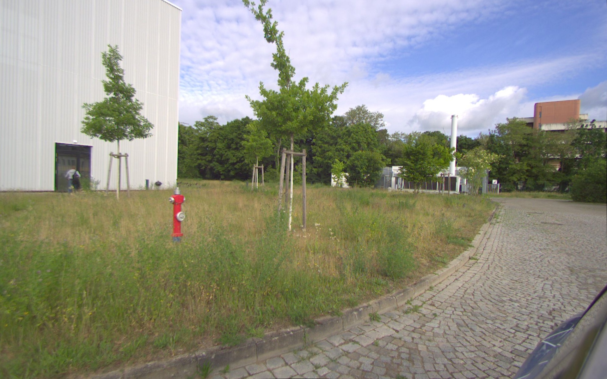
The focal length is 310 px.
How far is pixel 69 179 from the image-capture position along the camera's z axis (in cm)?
1680

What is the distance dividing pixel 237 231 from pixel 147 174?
62.2 ft

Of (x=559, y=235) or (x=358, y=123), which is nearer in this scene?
(x=559, y=235)

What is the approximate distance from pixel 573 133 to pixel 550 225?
6277 centimetres

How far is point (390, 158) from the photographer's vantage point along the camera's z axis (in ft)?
213

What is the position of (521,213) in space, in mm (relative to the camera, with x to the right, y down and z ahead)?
(11976, 1401, 16917)

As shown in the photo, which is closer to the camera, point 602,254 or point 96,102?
point 602,254

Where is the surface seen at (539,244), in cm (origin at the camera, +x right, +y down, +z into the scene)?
(627, 147, 820)

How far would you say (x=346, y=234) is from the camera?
7374 mm

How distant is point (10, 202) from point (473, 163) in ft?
89.1

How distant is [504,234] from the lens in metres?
9.68

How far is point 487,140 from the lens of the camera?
6313 cm

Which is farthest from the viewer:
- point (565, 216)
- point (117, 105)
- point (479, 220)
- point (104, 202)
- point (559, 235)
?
point (565, 216)

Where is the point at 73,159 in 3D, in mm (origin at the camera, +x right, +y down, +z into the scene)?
(-16446, -1873, 22848)

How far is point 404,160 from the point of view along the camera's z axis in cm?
2315

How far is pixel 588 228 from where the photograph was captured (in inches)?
451

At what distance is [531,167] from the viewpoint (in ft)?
203

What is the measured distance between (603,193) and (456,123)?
16.0 metres

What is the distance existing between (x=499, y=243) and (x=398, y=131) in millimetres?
71579

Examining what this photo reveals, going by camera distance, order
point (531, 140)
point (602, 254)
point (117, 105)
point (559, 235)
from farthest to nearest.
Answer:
point (531, 140)
point (117, 105)
point (559, 235)
point (602, 254)

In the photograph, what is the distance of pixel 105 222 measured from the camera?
7346mm

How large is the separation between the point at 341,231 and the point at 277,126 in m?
2.98

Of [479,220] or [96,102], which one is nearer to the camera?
[479,220]
